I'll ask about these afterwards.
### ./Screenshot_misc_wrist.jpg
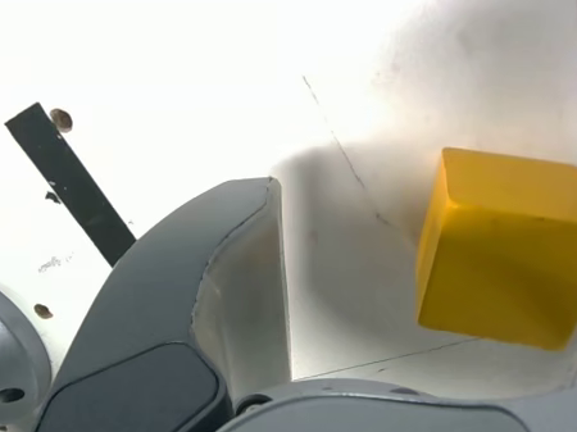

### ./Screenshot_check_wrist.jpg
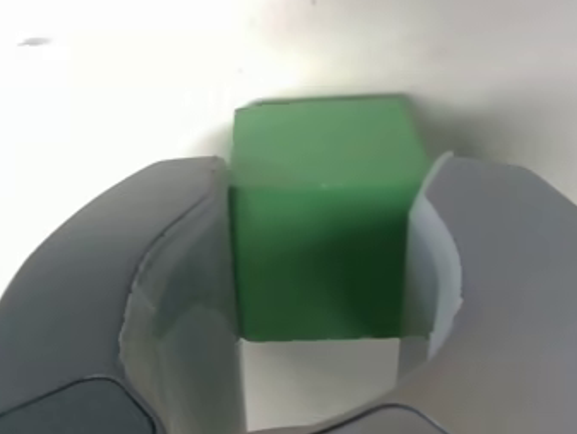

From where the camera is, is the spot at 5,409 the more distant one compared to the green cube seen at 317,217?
No.
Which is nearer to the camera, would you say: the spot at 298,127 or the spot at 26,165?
The spot at 298,127.
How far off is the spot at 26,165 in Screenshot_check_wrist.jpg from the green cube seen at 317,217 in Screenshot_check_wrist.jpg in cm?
9.9 centimetres.
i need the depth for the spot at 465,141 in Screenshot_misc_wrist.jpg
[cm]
15.6 centimetres.
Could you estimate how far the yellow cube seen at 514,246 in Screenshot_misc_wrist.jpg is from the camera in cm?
12.6 centimetres.
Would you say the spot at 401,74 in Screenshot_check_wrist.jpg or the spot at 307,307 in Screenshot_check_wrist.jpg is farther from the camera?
The spot at 401,74 in Screenshot_check_wrist.jpg.
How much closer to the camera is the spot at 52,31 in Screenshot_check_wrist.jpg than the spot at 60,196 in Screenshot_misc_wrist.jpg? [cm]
3.9 centimetres.
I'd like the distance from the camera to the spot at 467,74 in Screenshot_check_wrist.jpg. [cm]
16.9 centimetres.
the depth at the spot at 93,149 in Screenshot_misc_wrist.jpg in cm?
18.5 centimetres.
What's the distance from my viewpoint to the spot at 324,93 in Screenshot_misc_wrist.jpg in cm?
15.8 centimetres.
